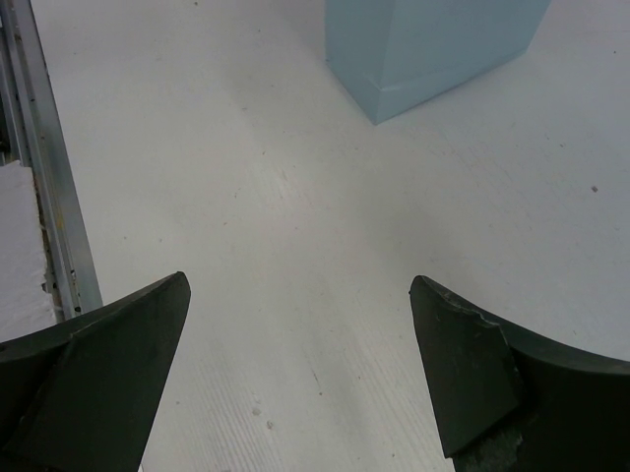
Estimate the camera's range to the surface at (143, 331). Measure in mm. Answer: 111 mm
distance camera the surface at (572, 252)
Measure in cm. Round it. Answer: 35 cm
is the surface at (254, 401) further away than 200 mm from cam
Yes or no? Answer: yes
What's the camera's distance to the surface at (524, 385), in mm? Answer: 71 mm
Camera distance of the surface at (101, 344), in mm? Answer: 90 mm
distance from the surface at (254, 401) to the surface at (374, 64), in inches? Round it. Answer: 12 in
